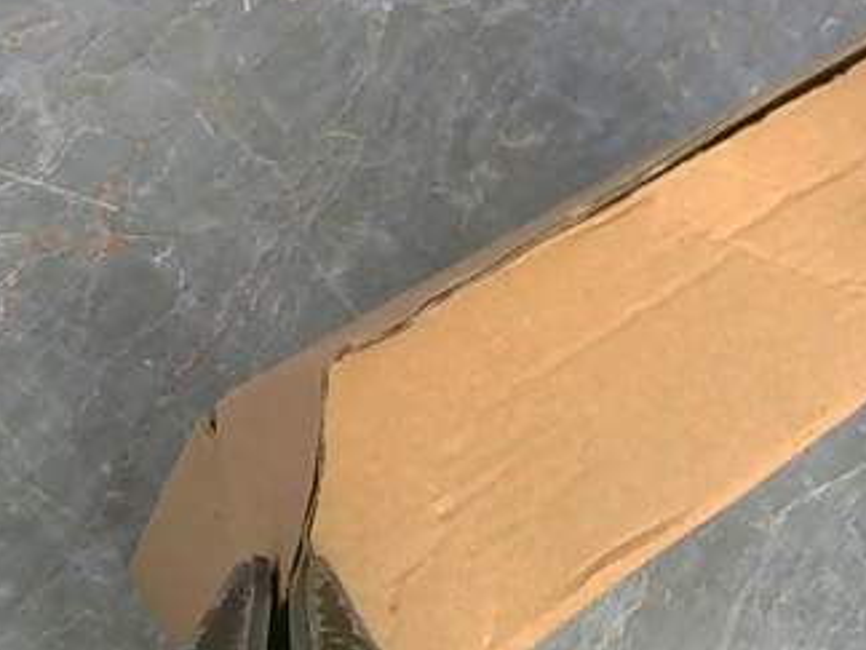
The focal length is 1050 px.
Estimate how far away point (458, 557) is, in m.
0.177
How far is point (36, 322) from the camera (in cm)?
35.2
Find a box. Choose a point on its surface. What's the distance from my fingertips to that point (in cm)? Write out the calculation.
Where the fingertips would meet: at (280, 573), depth ≈ 14.9 cm
Box: at (501, 440), depth ≈ 18.5 cm
Forward = object depth − fingertip depth = 18.5 − 14.9 = 3.6 cm
Right of the fingertips ≈ 3.8 cm
Down from the fingertips ≈ -1.9 cm
Straight-line distance = √(forward² + right² + down²) = √(3.6² + 3.8² + (-1.9)²) = 5.6 cm
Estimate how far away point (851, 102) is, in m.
0.219
